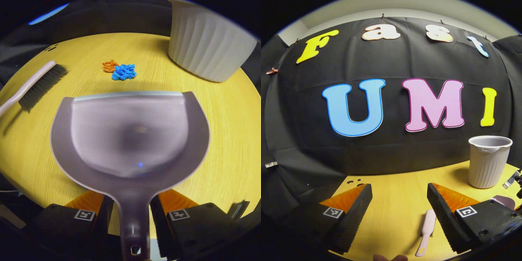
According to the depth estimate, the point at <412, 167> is 67.2cm from the camera.
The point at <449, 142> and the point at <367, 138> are 47.9cm apart.
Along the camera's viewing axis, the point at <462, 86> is 55.0cm out.
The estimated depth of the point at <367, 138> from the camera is 60.6cm.
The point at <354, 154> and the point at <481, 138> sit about 73.7cm from each other.
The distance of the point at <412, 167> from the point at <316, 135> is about 61.9cm.
